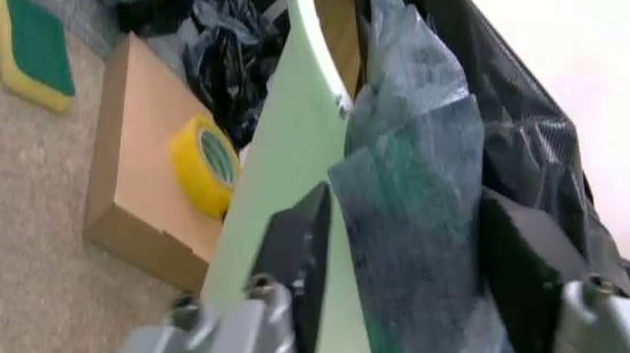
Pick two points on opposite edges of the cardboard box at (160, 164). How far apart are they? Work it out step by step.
True size ≈ 29.6 cm
Endpoints: (145, 270), (173, 75)
Size in pixels = √((173 - 145)² + (270 - 75)²) = 197 px
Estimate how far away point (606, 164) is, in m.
0.461
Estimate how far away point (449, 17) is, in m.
0.178
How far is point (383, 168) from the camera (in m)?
0.133
